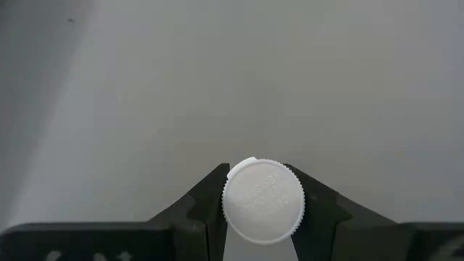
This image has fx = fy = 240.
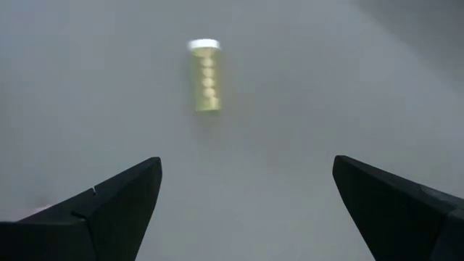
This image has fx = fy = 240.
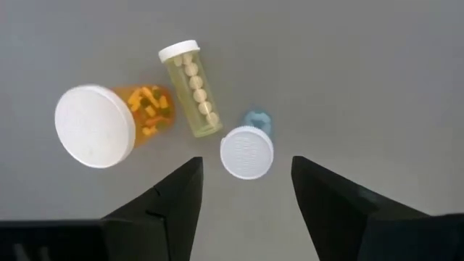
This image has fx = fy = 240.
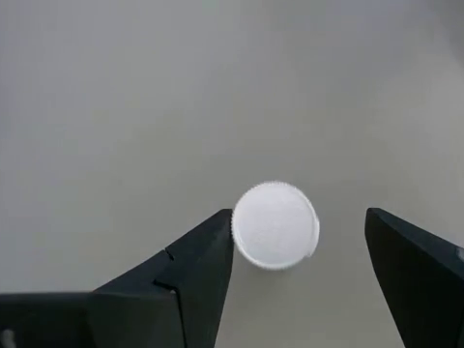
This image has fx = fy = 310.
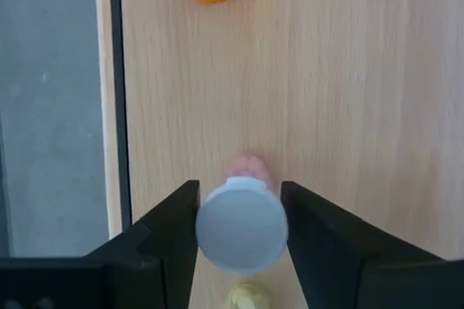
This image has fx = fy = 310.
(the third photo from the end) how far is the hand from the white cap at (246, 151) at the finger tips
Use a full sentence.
The Euclidean distance from the gripper fingertips to the white cap at (246, 151) is 10 mm.

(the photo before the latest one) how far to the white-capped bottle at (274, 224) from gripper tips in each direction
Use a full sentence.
Reaching the white-capped bottle at (274, 224) means the fingers travel 11 mm left, 7 mm up and 11 mm back.

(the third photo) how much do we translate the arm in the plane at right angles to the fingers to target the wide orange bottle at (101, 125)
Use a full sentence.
To aim the arm at the wide orange bottle at (101, 125), jog it 77 mm left and 16 mm up.

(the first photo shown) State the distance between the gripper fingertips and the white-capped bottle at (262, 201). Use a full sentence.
The white-capped bottle at (262, 201) sits 37 mm from the gripper's fingertips.

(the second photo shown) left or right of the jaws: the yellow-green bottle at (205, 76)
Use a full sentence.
Measured against the claw, the yellow-green bottle at (205, 76) lies left.

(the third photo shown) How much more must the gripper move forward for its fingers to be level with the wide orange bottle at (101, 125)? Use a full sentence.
Along the gripper's pointing direction, the wide orange bottle at (101, 125) lies ahead of the fingertips by 17 mm.

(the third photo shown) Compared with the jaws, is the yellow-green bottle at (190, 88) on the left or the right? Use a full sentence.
With respect to the fingers, the yellow-green bottle at (190, 88) is located on the left.

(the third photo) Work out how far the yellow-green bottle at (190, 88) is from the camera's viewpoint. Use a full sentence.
The yellow-green bottle at (190, 88) lies at roughly 162 mm from the camera.

